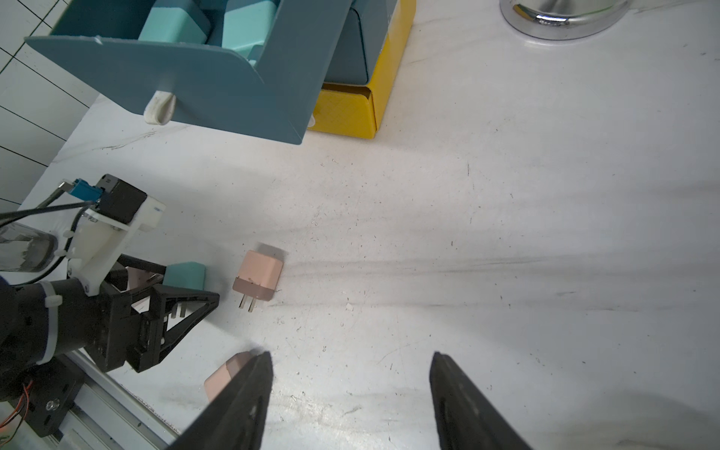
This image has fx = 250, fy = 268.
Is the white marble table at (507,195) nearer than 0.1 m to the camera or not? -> No.
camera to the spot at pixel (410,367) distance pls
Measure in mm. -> 246 mm.
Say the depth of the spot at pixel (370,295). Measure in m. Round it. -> 0.28 m.
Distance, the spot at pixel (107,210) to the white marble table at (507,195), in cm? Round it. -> 38 cm.
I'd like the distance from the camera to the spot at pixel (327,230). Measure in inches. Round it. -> 12 in.
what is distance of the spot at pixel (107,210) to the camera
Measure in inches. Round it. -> 8 in.
